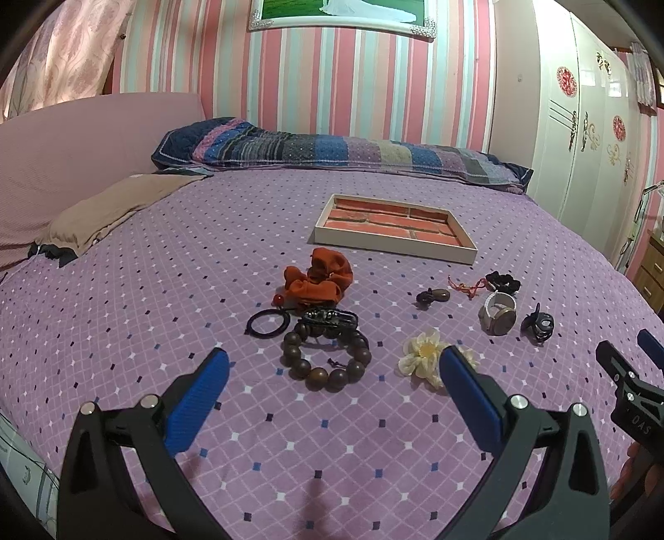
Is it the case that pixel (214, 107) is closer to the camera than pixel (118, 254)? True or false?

false

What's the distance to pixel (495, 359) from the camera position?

Approximately 0.259 meters.

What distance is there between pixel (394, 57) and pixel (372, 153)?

Roughly 0.982 meters.

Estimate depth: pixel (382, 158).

Looks like 1.158 meters.

